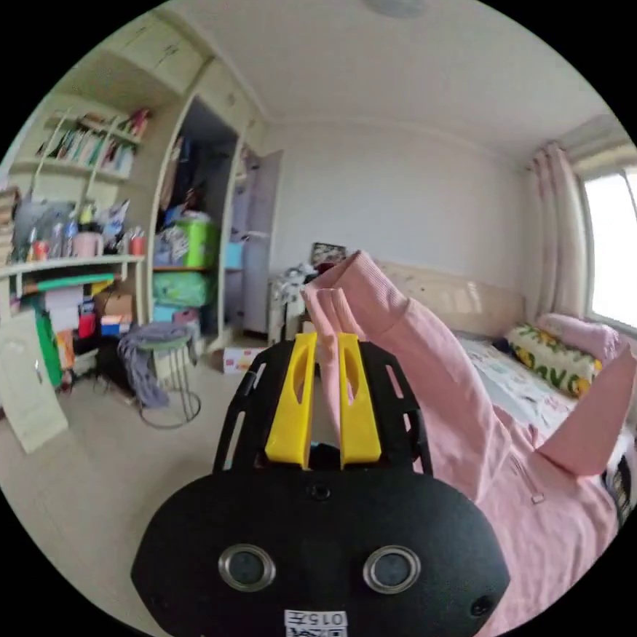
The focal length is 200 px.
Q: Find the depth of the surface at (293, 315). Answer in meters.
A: about 2.97 metres
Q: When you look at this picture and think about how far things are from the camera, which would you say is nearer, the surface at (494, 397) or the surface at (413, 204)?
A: the surface at (494, 397)
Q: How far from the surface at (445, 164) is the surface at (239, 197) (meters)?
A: about 4.00 metres
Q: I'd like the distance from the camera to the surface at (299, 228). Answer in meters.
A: about 3.53 metres
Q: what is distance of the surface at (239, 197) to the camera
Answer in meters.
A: about 3.21 metres
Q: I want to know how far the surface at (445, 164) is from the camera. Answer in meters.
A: about 2.87 metres
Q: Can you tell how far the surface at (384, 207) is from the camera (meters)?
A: about 3.25 metres
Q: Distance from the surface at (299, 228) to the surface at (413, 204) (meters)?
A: about 2.13 metres
